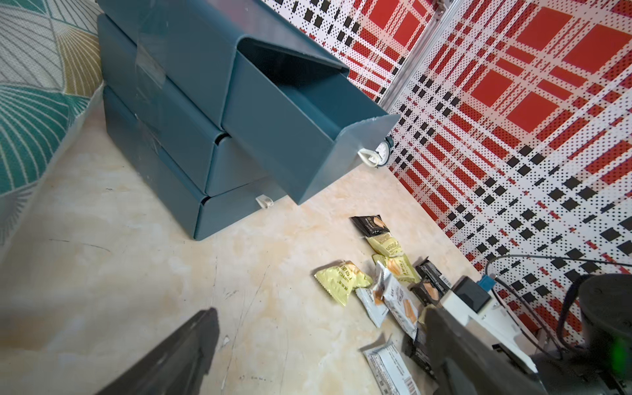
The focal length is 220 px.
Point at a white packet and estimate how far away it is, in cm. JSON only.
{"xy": [391, 373], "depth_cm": 26.9}
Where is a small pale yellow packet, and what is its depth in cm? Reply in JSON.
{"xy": [341, 277], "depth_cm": 31.7}
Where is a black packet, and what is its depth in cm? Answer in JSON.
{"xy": [372, 226], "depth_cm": 45.2}
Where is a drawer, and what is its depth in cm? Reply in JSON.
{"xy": [202, 214], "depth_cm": 24.3}
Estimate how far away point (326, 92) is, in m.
0.319
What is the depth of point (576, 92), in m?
0.494
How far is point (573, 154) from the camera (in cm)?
49.9
